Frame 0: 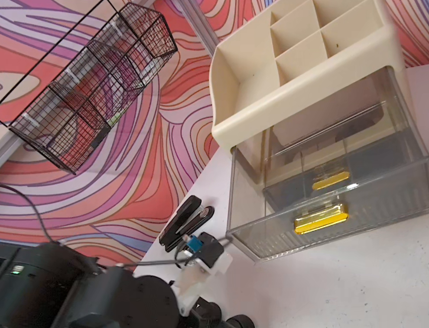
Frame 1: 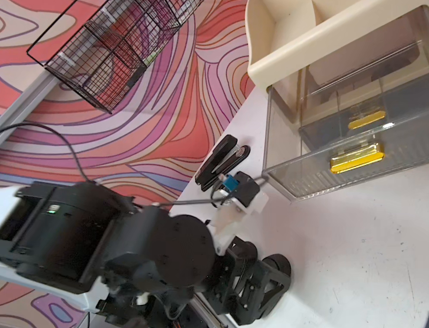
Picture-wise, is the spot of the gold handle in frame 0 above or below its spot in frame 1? below
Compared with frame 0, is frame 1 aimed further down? yes
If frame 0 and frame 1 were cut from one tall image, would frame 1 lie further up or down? down
